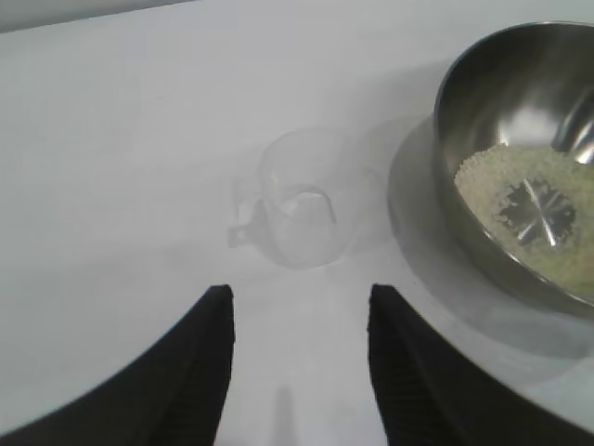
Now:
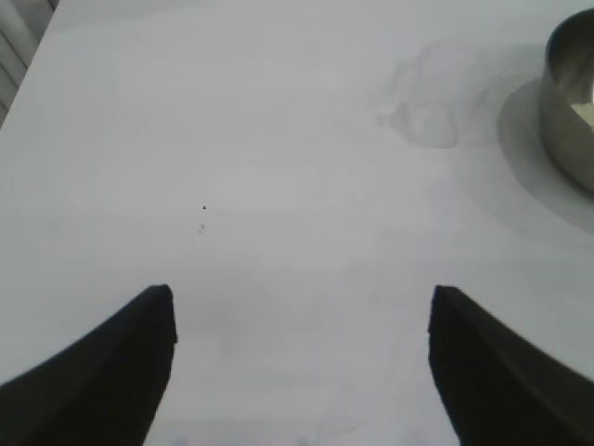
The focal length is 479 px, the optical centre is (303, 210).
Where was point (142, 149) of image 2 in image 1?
out of view
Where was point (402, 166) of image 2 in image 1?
[278, 310]
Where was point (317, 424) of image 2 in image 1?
out of view
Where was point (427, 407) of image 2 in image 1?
out of view
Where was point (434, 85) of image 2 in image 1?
[299, 162]
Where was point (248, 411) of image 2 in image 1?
out of view
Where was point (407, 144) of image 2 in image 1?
[279, 269]
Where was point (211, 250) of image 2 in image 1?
out of view
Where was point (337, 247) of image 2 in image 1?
out of view
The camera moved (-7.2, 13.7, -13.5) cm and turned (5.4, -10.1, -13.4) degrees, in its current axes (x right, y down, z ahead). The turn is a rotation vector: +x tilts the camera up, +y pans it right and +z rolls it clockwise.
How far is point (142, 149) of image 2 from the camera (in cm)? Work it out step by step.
Match in image 1: out of view, so can't triangulate
Depth by eye ≈ 45.0 cm
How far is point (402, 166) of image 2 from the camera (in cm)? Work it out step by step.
Match in image 1: (278, 310)
Lens distortion: small
With the camera's turn undone = (278, 310) rotated by (-5.4, 10.1, 13.4) degrees = (334, 359)
Parallax in y = 359 − 166 = 193 px
Pixels from centre = 359 − 210 = 149 px
Depth = (focal length × move down − pixels from centre × move ahead) ÷ parallax = (479 × 13.7 − 149 × (-13.5)) ÷ 193 = (6562.3 − (-2011.5)) ÷ 193 = 8573.8 ÷ 193 = 44.4 cm
